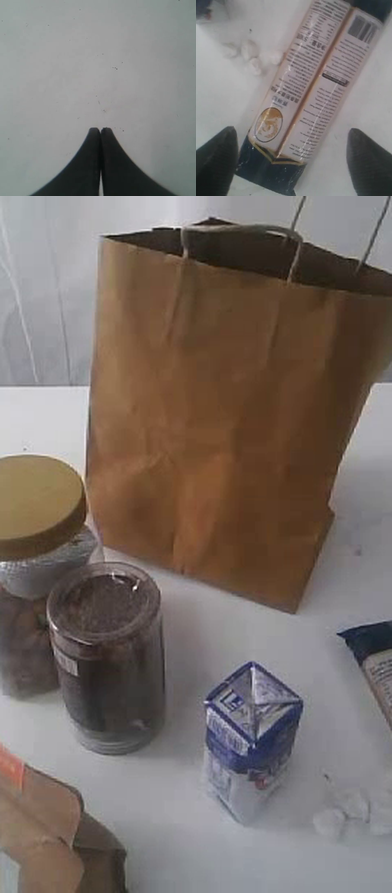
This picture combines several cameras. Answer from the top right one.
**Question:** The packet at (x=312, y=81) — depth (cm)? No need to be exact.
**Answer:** 24 centimetres

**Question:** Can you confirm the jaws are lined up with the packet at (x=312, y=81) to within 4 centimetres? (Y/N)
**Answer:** Y

